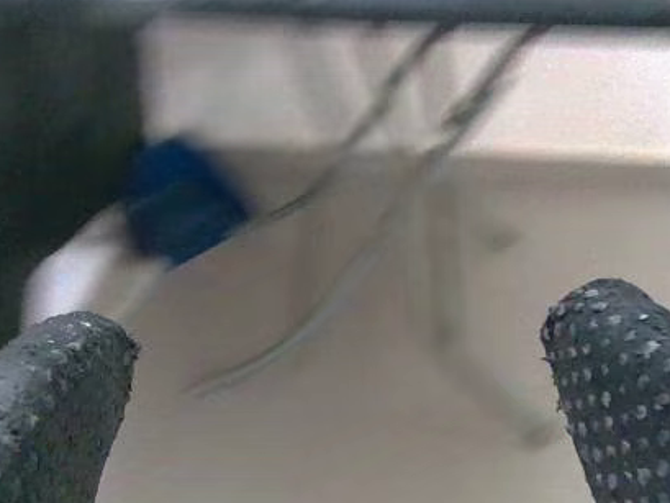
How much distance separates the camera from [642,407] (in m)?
0.079

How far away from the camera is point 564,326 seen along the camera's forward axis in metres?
0.099

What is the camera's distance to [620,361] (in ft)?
0.278

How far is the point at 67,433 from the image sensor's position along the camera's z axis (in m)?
0.073

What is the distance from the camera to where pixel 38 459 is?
6.7 cm

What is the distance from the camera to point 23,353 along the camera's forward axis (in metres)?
0.079

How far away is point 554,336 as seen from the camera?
10.2cm

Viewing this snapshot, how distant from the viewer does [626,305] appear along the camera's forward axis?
94mm

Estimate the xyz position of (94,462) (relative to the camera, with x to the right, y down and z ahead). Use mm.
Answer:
(-30, 27, 81)

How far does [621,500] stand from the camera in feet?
0.275

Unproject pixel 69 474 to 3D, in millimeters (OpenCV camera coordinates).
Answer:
(-30, 25, 73)

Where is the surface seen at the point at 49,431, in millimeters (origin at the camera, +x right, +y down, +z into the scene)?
(-31, 20, 70)
